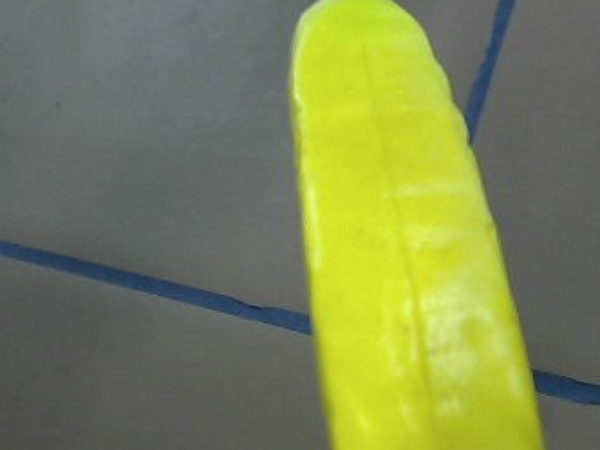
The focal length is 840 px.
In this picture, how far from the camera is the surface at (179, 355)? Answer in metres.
0.483 meters
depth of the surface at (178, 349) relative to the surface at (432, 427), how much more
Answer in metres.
0.374 meters
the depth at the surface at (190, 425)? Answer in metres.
0.461 meters
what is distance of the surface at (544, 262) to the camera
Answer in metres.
0.398 meters
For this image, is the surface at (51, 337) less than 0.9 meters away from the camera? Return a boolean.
true
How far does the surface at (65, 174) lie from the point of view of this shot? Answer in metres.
0.594 meters
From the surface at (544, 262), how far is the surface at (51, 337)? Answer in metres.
0.310 meters
